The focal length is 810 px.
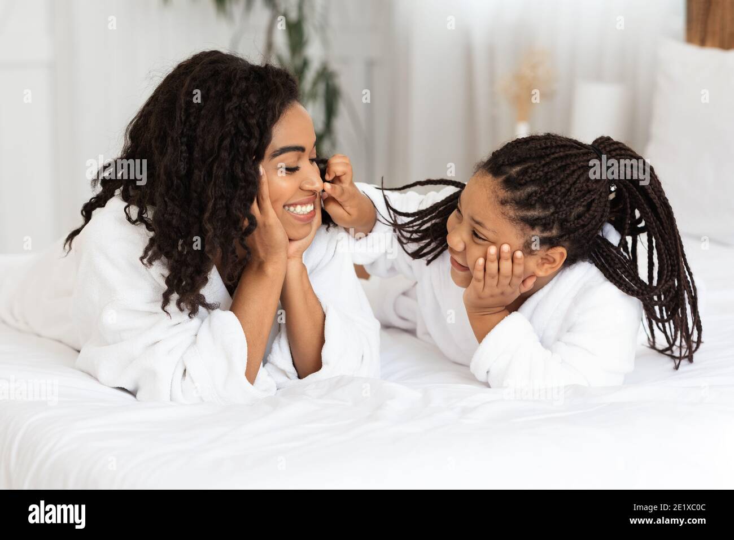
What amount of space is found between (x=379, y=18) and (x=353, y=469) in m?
3.01

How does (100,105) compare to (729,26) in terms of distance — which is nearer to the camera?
(729,26)

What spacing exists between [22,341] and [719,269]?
5.01 feet

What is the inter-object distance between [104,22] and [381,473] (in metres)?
2.64

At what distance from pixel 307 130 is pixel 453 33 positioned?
6.79 ft

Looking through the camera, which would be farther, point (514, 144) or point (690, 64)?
point (690, 64)

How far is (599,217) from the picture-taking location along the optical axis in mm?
1346

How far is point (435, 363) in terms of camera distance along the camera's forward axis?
150 centimetres

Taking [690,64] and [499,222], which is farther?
[690,64]

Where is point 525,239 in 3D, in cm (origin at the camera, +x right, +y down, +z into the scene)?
(26, -5, 131)

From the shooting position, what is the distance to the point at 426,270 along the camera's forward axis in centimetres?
160

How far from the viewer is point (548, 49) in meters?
2.90

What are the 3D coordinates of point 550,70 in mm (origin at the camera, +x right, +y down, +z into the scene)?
(632, -685, 2777)

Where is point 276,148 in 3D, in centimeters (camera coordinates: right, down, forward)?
(-14, -19, 129)

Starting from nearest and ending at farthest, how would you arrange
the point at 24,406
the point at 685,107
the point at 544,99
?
1. the point at 24,406
2. the point at 685,107
3. the point at 544,99

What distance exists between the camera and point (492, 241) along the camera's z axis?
1.32 meters

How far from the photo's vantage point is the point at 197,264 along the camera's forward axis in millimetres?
1279

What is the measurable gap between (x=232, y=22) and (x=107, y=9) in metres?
0.50

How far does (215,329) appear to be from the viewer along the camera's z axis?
49.3 inches

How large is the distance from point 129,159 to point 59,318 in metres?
0.40

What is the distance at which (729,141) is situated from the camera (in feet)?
6.75

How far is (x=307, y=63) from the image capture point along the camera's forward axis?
3250 mm

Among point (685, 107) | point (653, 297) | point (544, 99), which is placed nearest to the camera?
point (653, 297)
